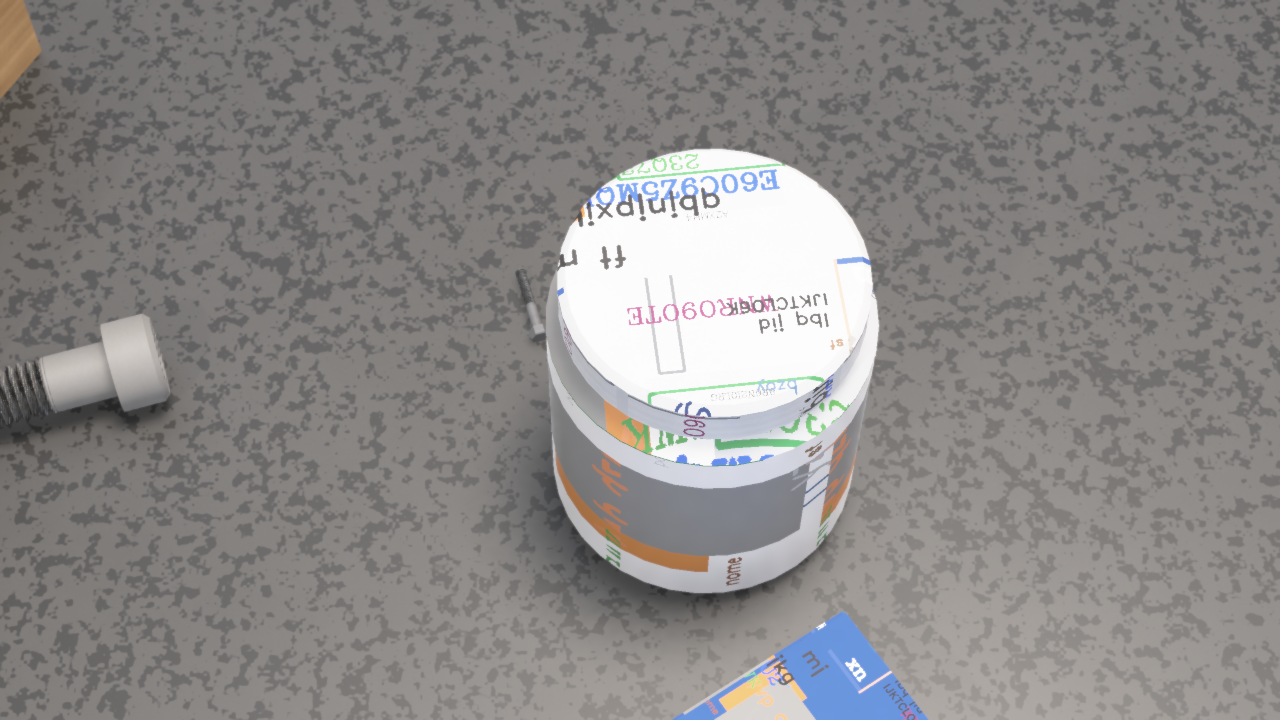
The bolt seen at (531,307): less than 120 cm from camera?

Yes

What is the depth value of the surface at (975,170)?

Depth: 66.9 cm.

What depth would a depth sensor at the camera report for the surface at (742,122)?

About 67.7 cm from the camera.

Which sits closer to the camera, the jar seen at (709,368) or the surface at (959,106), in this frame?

I'd say the jar seen at (709,368).

